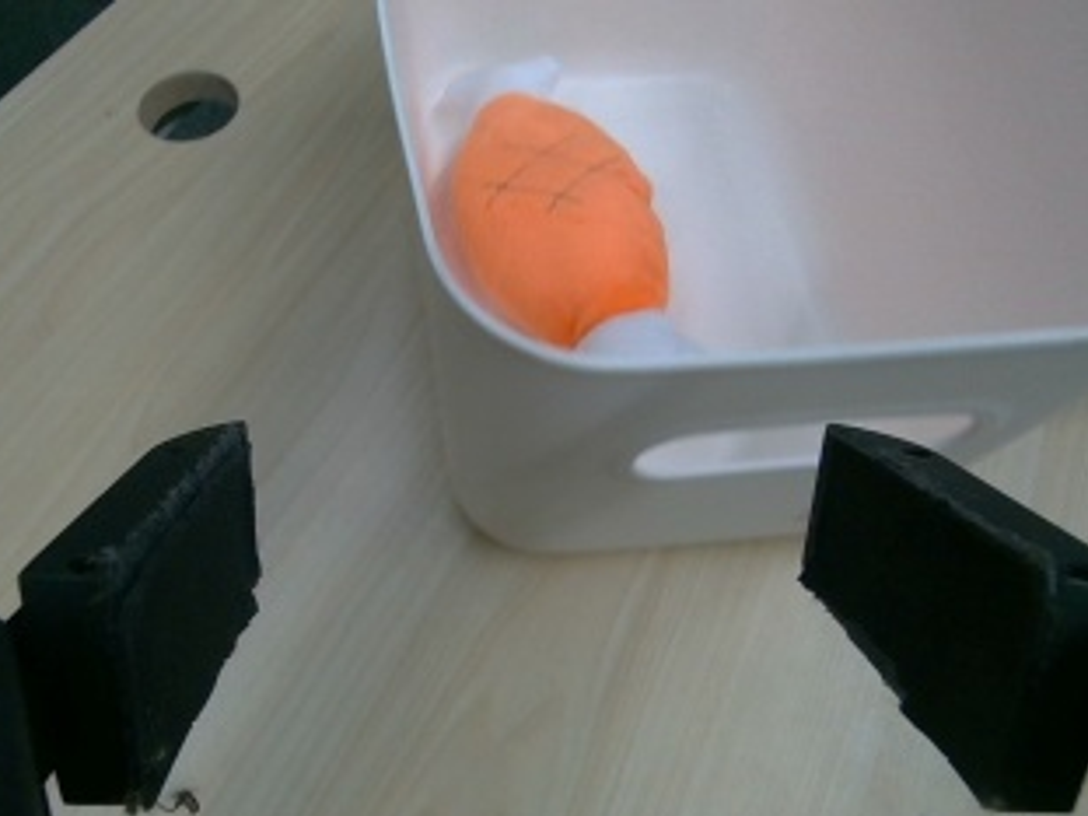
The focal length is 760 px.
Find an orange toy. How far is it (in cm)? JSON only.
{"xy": [550, 187], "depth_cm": 27.4}
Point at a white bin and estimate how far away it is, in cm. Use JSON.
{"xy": [921, 159], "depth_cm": 27.1}
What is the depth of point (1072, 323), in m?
0.21
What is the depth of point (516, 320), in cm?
27.6
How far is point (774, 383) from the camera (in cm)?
15.6
